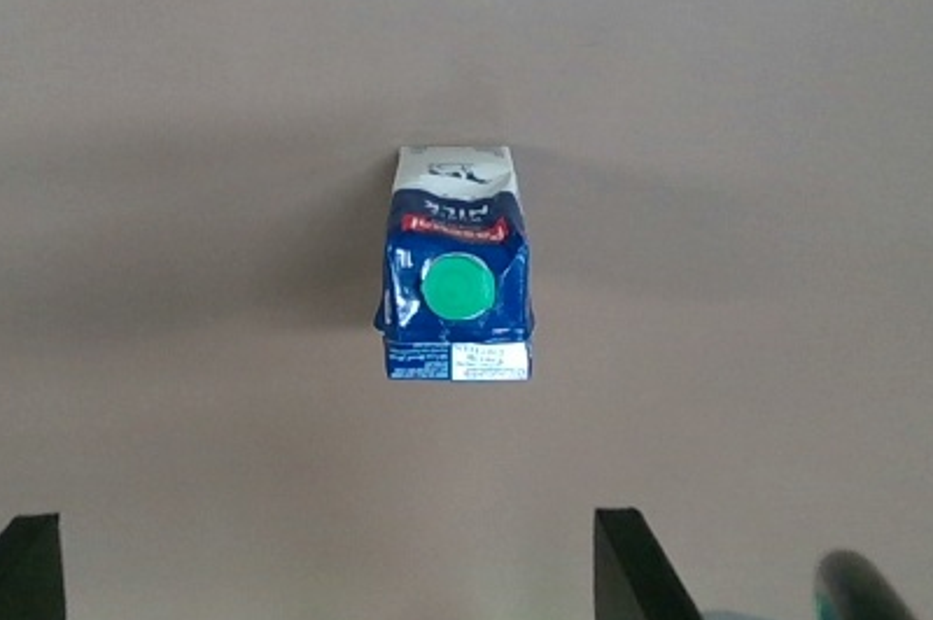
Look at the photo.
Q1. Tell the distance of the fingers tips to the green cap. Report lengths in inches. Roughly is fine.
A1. 11 inches

